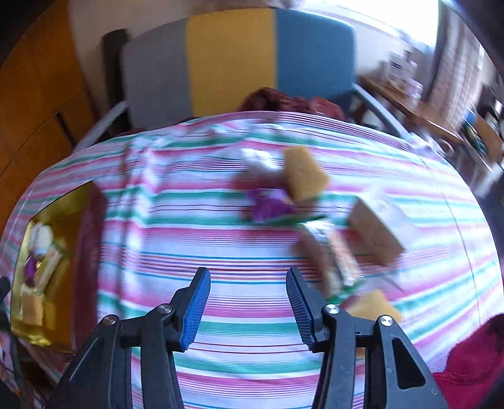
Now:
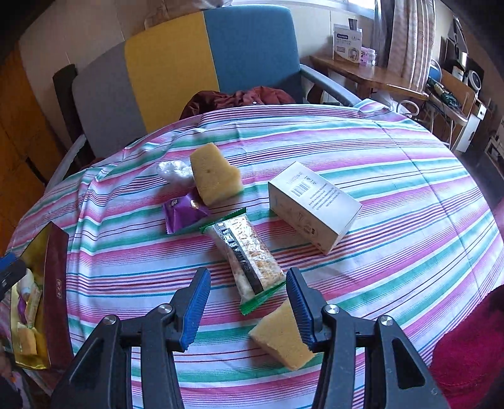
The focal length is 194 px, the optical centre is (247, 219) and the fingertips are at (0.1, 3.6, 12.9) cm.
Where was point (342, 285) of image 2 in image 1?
[394, 293]
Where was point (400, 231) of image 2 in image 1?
[433, 257]
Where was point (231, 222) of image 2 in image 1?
[321, 223]
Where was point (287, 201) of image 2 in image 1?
[368, 215]
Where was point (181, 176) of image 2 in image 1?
[268, 168]
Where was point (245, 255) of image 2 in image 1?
[334, 255]
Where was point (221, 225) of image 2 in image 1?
[313, 224]
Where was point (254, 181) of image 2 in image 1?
[329, 190]
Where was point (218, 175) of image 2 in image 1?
[310, 177]
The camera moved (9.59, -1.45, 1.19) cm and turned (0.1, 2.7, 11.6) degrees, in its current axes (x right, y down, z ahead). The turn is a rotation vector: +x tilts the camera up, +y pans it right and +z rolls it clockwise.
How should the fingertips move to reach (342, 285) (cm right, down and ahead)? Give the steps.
Same point in image 1: (394, 293)
Lens distortion: too large to triangulate
Depth by eye ~ 18.1 cm
Right of the camera ~ 10.1 cm
Down from the camera ~ 7.1 cm
Offset = (right, down, depth) - fingertips = (10.1, 7.1, 18.1) - (0.1, 3.6, 12.9) = (10.0, 3.5, 5.2) cm
If I closed now, would that point be between the fingertips? no
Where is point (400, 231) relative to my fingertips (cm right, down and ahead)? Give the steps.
Same point in image 1: (433, 257)
Lens distortion: too large to triangulate
Depth by eye ~ 20.4 cm
Right of the camera ~ 20.8 cm
Down from the camera ~ 1.6 cm
Offset = (right, down, depth) - fingertips = (20.8, 1.6, 20.4) - (0.1, 3.6, 12.9) = (20.7, -2.0, 7.5) cm
If I closed now, would that point be between the fingertips? no
